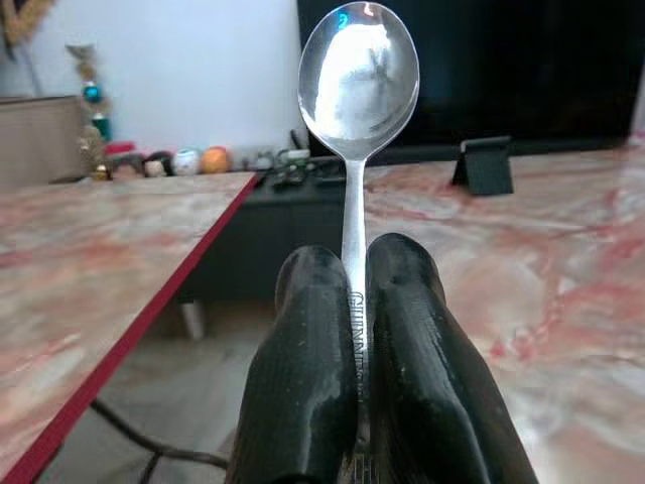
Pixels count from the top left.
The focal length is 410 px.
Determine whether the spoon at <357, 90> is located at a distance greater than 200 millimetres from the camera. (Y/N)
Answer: N
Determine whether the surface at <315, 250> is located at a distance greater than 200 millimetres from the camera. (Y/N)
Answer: N
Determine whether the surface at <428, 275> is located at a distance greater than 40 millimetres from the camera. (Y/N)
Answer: Y
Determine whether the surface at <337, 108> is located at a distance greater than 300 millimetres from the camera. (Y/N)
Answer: N
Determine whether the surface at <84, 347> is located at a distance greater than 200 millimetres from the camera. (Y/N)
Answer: Y
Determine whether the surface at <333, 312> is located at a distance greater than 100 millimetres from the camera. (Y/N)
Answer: N
